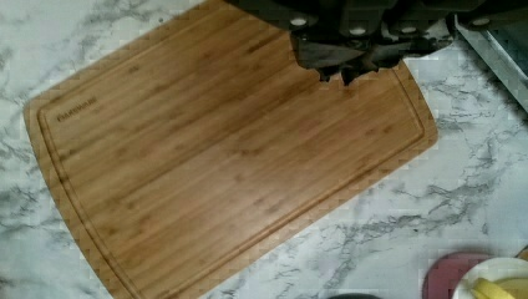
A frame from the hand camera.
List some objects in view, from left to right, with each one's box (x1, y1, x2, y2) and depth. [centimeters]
wooden cutting board: [25, 0, 437, 298], 43.4 cm
dark red round object: [422, 253, 491, 299], 39.5 cm
white bowl: [452, 258, 528, 299], 36.4 cm

